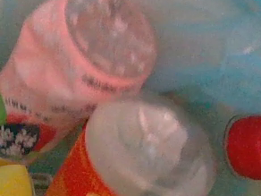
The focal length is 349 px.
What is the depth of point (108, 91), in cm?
16.6
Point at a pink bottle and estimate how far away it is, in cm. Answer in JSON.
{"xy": [74, 67], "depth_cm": 15.9}
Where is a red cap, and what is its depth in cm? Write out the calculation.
Location: (257, 145)
Opposite edges: (256, 114), (256, 179)
Apparent span = 179 - 114 = 65 px
Actual span ≈ 3.2 cm
Depth = focal length · actual span / apparent span = 349 · 3.2 / 65 = 17.2 cm
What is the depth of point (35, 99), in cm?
17.7
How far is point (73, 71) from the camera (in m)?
0.159
